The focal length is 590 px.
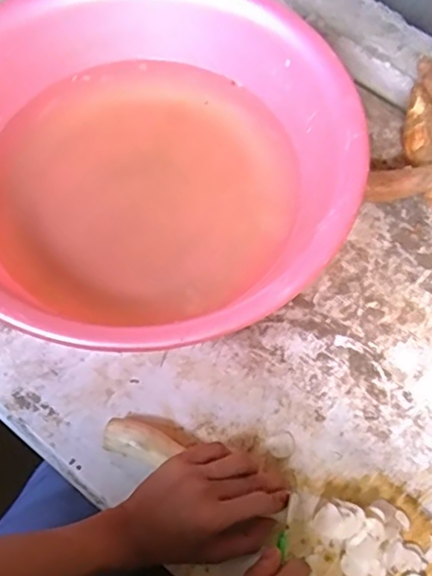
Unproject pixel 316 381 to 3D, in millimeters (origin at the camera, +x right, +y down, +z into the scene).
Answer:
(98, 91, 571)

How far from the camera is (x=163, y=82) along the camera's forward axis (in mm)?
703

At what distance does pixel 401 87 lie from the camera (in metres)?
0.762

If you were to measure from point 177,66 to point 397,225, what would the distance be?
0.302 m

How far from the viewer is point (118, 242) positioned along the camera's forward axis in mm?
627

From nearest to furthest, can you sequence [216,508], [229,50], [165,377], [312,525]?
1. [216,508]
2. [312,525]
3. [165,377]
4. [229,50]

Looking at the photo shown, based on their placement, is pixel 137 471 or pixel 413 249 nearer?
pixel 137 471

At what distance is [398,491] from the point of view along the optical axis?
519mm

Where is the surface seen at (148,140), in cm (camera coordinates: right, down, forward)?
(-7.3, -15.7, 67.3)

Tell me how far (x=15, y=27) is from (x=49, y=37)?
36mm

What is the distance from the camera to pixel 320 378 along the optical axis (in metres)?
0.572

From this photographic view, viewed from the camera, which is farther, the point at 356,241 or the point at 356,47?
the point at 356,47

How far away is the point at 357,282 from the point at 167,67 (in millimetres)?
324

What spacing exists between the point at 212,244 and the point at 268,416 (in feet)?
0.618

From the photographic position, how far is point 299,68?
2.072 feet

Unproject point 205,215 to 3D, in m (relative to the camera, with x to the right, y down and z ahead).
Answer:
(-0.011, -0.073, 0.638)

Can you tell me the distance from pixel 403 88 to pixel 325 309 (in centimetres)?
32.0

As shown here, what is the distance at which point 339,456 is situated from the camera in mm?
533

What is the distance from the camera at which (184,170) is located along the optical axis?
659 mm

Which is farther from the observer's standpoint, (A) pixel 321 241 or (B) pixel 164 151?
(B) pixel 164 151

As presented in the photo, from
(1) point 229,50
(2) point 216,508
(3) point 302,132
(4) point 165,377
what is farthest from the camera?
(1) point 229,50

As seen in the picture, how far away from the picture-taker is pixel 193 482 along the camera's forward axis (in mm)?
460

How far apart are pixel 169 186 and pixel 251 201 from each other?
0.295 ft
